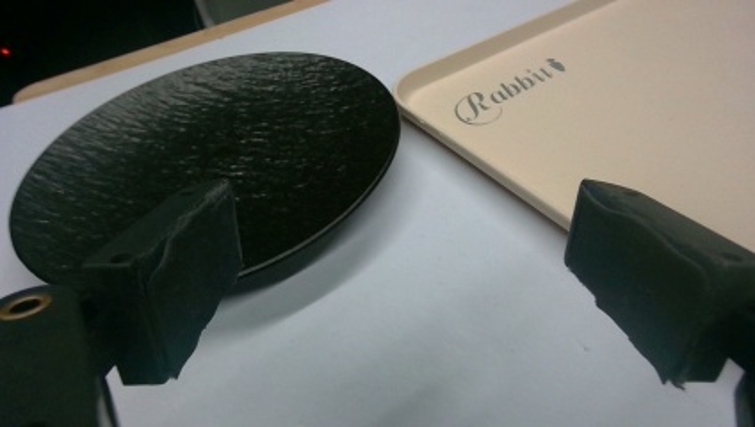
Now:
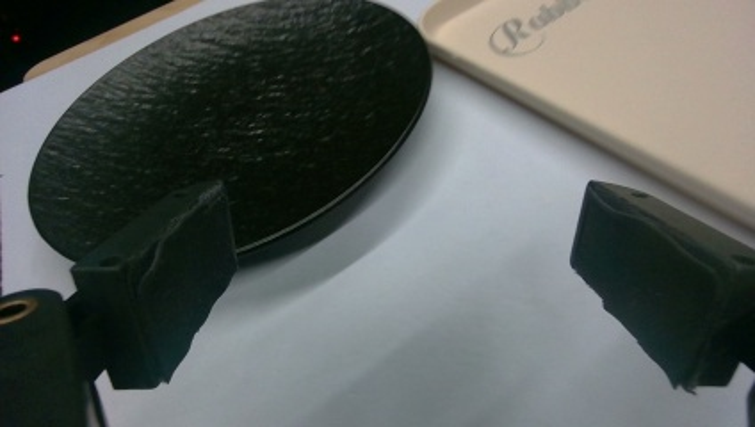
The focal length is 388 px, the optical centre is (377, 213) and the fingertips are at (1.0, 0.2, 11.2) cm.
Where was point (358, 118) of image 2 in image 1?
[331, 169]
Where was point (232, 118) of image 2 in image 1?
[215, 158]
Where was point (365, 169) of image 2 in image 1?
[332, 217]
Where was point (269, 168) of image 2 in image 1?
[246, 208]
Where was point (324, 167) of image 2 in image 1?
[295, 212]
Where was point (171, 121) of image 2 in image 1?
[158, 156]
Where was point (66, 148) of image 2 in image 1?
[52, 173]
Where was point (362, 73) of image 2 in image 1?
[339, 129]
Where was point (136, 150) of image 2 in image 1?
[120, 180]
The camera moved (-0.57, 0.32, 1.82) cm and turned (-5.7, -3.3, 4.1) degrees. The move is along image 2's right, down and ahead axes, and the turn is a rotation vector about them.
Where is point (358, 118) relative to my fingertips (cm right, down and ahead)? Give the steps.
Match in image 1: (331, 169)
Lens distortion: small, but there's too little parallax to triangulate reliably
Estimated depth ≈ 17.9 cm
Right of the camera = (x - centre x) · depth / focal length = (358 - 377) · 17.9 / 388 = -0.9 cm
Down from the camera = (y - centre y) · depth / focal length = (118 - 213) · 17.9 / 388 = -4.4 cm
From the fingertips = (right, down, depth) - fingertips = (-0.9, -4.4, 17.9) - (1.0, 0.2, 11.2) = (-1.9, -4.6, 6.7) cm
Between the fingers? no
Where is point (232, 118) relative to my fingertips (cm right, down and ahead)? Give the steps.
Match in image 1: (215, 158)
Lens distortion: small
Without the rotation = (215, 158) rotated by (5.7, 3.3, -4.1) degrees = (233, 131)
Disparity in y = 131 - 118 = 13 px
Pixels from centre = 131 - 213 = -82 px
Depth = (focal length · move down - pixels from centre · move ahead) / disparity = (388 · 0.32 - (-82) · 1.82) / 13 = (124.16 - (-149.24)) / 13 = 273.4 / 13 = 21.0 cm
Right of the camera = (x - centre x) · depth / focal length = (232 - 377) · 21.0 / 388 = -7.8 cm
Down from the camera = (y - centre y) · depth / focal length = (118 - 213) · 21.0 / 388 = -5.1 cm
From the fingertips = (right, down, depth) - fingertips = (-7.8, -5.1, 21.0) - (1.0, 0.2, 11.2) = (-8.8, -5.3, 9.8) cm
Between the fingers? no
